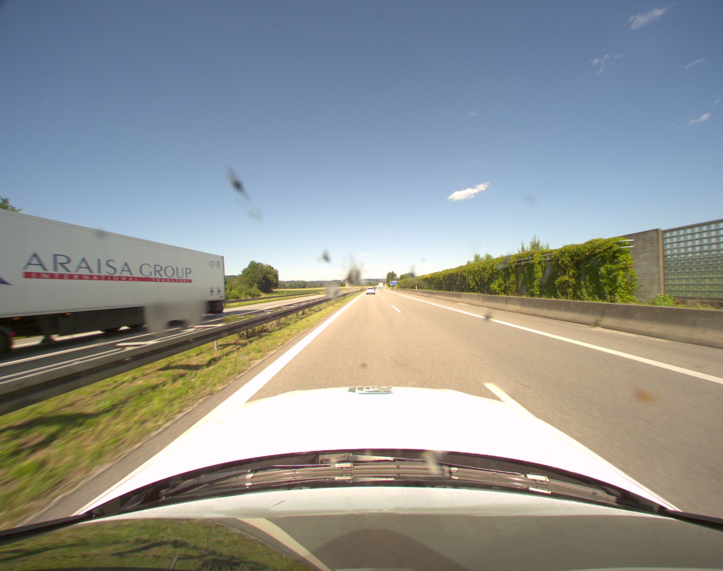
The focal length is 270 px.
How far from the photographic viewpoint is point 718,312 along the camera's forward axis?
6.40m

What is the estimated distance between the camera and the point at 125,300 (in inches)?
422

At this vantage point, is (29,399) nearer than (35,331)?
Yes

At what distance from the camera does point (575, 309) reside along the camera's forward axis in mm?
10877

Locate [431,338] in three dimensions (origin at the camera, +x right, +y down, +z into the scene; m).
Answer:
(1.92, 1.59, 7.98)

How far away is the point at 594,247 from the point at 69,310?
19.8 meters

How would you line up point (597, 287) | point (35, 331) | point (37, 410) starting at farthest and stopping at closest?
1. point (597, 287)
2. point (35, 331)
3. point (37, 410)

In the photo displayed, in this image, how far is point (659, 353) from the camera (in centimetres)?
595

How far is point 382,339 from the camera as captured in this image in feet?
26.4

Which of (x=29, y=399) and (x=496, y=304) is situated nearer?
(x=29, y=399)

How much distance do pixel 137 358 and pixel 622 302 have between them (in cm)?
1479

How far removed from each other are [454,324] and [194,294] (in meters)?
13.7

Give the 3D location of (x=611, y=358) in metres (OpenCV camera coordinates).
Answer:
(5.02, 1.52, 5.56)

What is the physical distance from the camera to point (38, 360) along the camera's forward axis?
24.3 ft

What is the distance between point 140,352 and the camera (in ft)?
14.7

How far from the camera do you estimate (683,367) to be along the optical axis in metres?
4.94

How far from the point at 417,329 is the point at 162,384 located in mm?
7464

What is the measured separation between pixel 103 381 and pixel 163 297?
36.9 feet

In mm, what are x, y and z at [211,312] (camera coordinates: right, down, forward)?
(-9596, 1777, 16695)

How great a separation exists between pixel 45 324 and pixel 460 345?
39.5 ft

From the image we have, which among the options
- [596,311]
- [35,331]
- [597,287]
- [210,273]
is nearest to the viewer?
[35,331]

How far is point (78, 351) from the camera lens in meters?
8.61
